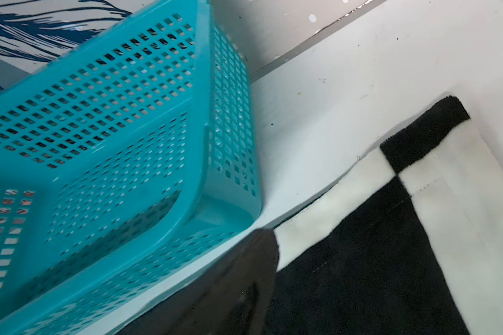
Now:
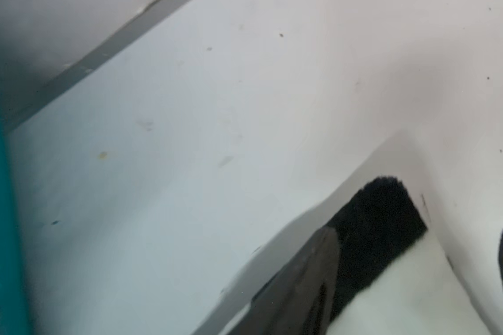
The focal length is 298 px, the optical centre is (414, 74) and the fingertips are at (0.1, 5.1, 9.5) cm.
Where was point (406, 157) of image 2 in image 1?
[463, 92]
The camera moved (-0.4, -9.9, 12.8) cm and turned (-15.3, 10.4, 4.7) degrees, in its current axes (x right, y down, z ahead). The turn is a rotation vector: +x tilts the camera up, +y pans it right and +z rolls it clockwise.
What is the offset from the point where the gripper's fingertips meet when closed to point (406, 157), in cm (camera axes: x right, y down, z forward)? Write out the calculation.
Match in image 1: (463, 92)
Lens distortion: small
Corrected for the turn = (463, 92) rotated by (15.3, -10.4, -4.7) degrees = (407, 10)
Disparity in y = 10 - 157 = -147 px
Pixels from centre = 10 - 74 = -64 px
Depth = (focal length × move down - pixels from centre × move ahead) / disparity = (298 × (-9.9) - (-64) × 12.8) / (-147) = (-2950.2 - (-819.2)) / (-147) = -2131 / (-147) = 14.5 cm
Right of the camera ≈ -0.4 cm
Down from the camera ≈ 3.8 cm
From the fingertips = (right, down, depth) - fingertips = (-0.4, 3.8, 14.5) - (0.1, 5.1, 9.5) = (-0.5, -1.3, 5.0) cm
Between the fingers? no
